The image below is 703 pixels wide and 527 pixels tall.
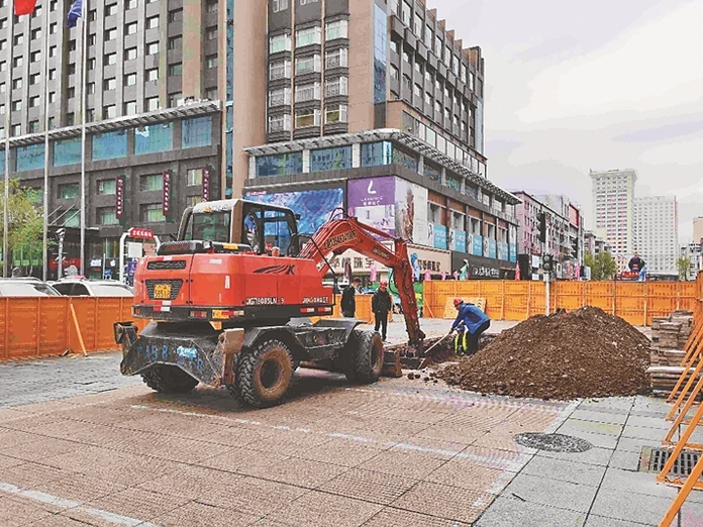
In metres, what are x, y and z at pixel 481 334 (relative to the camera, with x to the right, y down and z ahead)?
(3.21, 1.76, 15.36)

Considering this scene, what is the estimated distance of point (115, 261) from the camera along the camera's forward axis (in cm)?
6638

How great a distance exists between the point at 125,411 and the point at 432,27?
71.1m

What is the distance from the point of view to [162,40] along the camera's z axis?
6740cm

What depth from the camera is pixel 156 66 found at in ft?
224

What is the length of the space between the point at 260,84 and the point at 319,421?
56859 mm

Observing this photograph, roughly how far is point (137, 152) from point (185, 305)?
62380mm

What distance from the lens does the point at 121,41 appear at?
7000cm

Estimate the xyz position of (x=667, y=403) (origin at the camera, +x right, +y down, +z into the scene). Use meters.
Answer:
(5.06, 2.24, 9.93)

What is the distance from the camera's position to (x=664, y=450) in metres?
7.05

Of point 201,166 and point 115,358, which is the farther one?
point 201,166

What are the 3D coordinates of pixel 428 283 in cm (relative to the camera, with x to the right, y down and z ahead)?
(442, 113, 3559)

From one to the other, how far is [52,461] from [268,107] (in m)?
57.8

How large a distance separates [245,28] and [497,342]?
5462cm

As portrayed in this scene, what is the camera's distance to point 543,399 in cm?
1027

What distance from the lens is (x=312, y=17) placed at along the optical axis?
59.3m

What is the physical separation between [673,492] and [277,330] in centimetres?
587

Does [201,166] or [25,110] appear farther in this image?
[25,110]

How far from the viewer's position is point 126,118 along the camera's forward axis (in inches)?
2598

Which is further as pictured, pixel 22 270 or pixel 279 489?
pixel 22 270

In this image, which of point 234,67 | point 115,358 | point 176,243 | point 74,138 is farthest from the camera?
point 74,138

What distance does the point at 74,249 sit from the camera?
68926 mm

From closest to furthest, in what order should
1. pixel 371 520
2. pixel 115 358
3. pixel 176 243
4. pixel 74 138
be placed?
1. pixel 371 520
2. pixel 176 243
3. pixel 115 358
4. pixel 74 138
